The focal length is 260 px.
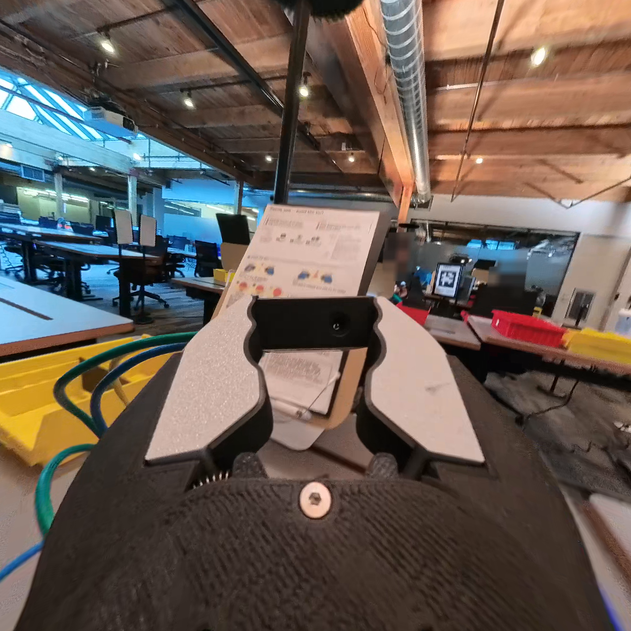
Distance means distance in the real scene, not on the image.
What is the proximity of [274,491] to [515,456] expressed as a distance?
55 millimetres

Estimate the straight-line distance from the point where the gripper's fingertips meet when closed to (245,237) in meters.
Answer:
2.069

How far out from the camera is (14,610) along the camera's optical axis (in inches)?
9.80

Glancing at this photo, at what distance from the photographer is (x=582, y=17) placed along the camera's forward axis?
208.8 centimetres

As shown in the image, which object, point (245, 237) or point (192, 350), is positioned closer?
point (192, 350)

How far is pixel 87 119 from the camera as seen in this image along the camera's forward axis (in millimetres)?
4222

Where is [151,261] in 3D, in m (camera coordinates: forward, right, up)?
(3.398, -2.103, 0.698)

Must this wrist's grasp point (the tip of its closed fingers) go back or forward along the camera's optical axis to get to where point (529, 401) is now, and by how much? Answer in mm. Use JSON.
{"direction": "forward", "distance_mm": 2411}

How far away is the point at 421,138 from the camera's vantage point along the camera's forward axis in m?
3.414

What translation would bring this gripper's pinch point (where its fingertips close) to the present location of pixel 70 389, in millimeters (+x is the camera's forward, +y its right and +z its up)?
(409, -513, -163)

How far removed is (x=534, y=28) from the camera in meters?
2.209

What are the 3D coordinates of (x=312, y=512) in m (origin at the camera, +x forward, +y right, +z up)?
(0.052, -0.001, -0.039)

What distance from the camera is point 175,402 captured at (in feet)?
0.240

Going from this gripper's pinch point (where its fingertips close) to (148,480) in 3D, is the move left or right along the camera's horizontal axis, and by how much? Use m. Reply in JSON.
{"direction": "left", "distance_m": 0.036}

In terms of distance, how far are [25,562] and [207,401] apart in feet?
1.401

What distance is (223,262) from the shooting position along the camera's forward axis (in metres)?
2.238

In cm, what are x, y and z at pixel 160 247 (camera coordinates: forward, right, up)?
(371.6, -217.0, 94.8)

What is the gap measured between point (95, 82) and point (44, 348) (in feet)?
19.575

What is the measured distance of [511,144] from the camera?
14.018ft

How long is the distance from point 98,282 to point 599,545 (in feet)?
19.843

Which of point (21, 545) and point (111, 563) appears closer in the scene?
point (111, 563)

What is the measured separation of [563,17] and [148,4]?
4.044 meters

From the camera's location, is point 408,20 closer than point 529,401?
Yes

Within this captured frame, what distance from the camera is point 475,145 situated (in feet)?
14.647

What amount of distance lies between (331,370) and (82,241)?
4.698 m

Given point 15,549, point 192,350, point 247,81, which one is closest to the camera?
point 192,350

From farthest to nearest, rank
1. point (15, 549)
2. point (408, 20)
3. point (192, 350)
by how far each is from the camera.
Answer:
point (408, 20) > point (15, 549) > point (192, 350)
